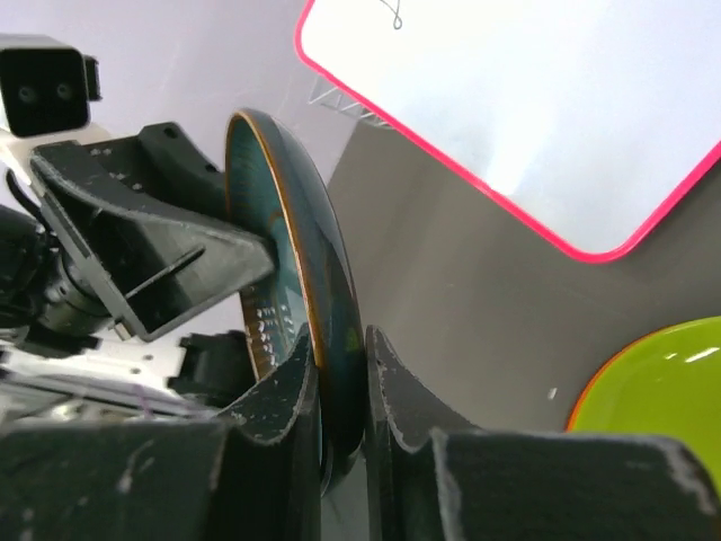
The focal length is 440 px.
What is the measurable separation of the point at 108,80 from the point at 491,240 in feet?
1.994

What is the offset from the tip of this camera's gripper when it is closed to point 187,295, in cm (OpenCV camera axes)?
(-7.6, -1.0, 5.4)

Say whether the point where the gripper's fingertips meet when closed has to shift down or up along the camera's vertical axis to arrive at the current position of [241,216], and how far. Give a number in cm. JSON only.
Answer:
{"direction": "up", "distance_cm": 4.8}

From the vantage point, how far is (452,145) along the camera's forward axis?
0.984 ft

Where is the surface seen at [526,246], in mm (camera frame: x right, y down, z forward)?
(130, -22, 345)

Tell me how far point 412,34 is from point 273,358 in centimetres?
24.2

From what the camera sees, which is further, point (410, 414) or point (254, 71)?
point (254, 71)

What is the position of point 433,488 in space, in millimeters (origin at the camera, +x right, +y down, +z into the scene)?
(5, 16, 32)

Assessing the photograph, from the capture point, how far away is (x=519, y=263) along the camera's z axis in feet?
1.134

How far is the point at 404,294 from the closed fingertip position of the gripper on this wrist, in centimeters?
31.3

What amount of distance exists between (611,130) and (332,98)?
586 mm

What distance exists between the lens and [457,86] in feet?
0.966

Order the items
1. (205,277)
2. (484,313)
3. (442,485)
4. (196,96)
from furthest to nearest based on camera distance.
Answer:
(196,96), (484,313), (205,277), (442,485)

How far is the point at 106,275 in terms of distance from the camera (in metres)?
0.202

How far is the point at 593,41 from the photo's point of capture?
0.253 metres

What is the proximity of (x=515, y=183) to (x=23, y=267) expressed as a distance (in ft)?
0.997

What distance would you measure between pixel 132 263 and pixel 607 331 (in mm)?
271

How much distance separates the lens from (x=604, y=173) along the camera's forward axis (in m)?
0.255

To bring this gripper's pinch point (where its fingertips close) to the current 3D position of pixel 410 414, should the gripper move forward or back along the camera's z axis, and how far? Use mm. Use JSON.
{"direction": "back", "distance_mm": 71}

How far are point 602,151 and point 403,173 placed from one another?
0.307m

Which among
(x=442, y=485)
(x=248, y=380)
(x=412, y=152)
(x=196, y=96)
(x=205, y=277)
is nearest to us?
(x=442, y=485)

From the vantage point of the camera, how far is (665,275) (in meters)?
0.252

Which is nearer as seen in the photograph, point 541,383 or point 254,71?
point 541,383

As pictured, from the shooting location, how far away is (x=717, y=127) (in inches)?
8.98

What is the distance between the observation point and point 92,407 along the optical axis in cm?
68.5

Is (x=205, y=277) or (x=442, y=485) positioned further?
(x=205, y=277)

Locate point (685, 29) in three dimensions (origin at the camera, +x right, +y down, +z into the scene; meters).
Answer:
(0.172, -0.129, 0.231)
